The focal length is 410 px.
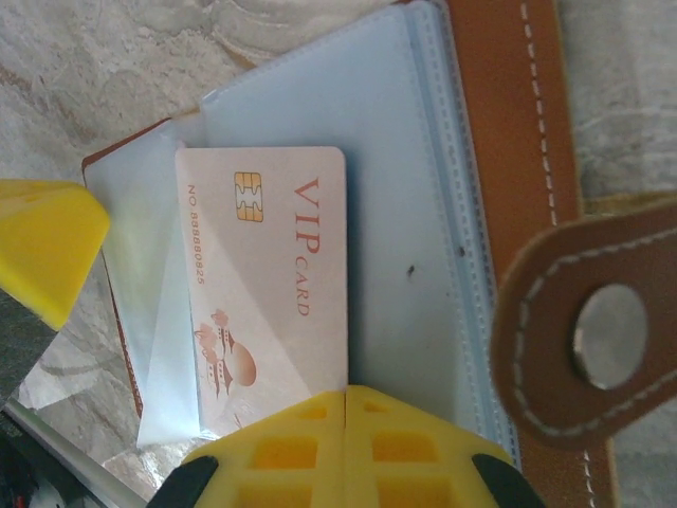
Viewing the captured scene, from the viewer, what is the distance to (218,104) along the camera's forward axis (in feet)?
0.336

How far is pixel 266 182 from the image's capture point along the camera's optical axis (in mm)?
92

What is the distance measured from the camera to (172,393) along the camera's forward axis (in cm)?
13.8

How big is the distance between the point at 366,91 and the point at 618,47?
0.041 m

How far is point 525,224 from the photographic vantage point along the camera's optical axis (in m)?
0.069

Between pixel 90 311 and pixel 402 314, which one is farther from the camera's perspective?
pixel 90 311

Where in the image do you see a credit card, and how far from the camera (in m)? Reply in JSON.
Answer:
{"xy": [271, 275], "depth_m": 0.097}

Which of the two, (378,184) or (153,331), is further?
(153,331)

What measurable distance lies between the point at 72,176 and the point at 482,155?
0.563ft

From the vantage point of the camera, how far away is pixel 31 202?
4.47 inches

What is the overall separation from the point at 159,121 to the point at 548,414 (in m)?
0.132

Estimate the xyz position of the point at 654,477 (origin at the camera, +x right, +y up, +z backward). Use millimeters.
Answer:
(55, -39, -72)

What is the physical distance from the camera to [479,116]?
0.069 meters

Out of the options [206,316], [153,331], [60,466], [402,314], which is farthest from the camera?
[60,466]

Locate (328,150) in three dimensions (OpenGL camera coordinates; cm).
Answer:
(-0.2, 2.0, -8.2)

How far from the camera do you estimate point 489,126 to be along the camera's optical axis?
6.9cm

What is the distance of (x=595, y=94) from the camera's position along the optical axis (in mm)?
66

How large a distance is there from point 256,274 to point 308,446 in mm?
43
